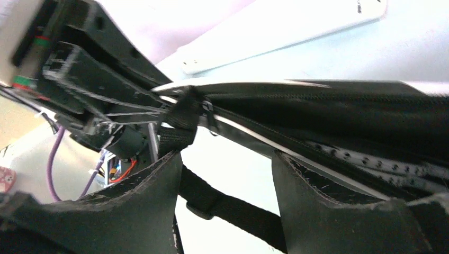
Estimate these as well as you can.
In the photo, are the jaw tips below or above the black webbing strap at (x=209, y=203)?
Above.
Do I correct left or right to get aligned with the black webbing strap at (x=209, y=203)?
Left.
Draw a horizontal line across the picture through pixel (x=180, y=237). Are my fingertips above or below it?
Above.
